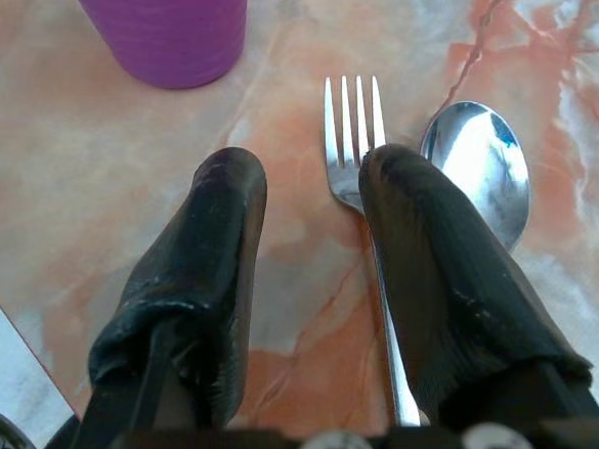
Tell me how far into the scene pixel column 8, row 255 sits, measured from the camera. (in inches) It's about 5.4 inches away.
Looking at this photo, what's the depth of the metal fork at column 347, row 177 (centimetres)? I'd say 14.6 centimetres.
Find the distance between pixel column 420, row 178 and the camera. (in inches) Maybe 3.1 inches.
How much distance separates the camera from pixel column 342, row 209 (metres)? 0.141 metres or so.
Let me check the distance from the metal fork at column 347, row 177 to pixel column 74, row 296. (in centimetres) About 9.7 centimetres, straight-line.
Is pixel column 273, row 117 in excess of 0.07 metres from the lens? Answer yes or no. Yes
